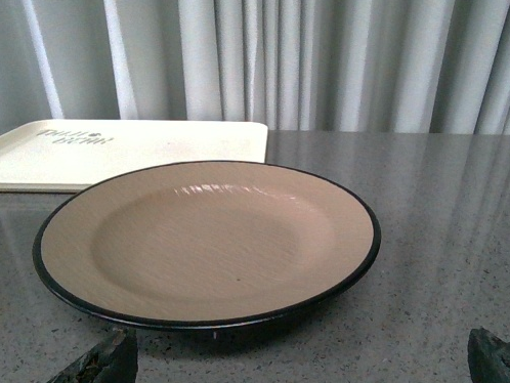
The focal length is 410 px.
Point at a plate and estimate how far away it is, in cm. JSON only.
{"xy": [190, 244], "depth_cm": 31.2}
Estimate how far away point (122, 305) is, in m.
0.21
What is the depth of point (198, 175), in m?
0.36
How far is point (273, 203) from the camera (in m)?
0.35
